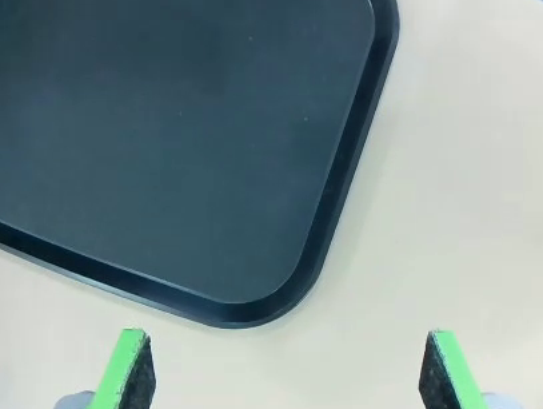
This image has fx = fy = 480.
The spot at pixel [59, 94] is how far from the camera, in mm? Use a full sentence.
The distance from the camera to the spot at pixel [59, 94] is 304 mm.
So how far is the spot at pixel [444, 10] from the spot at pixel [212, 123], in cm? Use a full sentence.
The 3D distance between the spot at pixel [444, 10] and the spot at pixel [212, 123] comes to 18.4 cm.
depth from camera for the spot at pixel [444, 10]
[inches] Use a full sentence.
The estimated depth of the spot at pixel [444, 10] from the camera is 12.3 in.
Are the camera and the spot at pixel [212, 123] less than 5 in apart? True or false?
false
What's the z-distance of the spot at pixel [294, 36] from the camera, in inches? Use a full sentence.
The camera is separated from the spot at pixel [294, 36] by 12.1 in.
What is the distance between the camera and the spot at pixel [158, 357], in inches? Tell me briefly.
The spot at pixel [158, 357] sits 12.8 in from the camera.
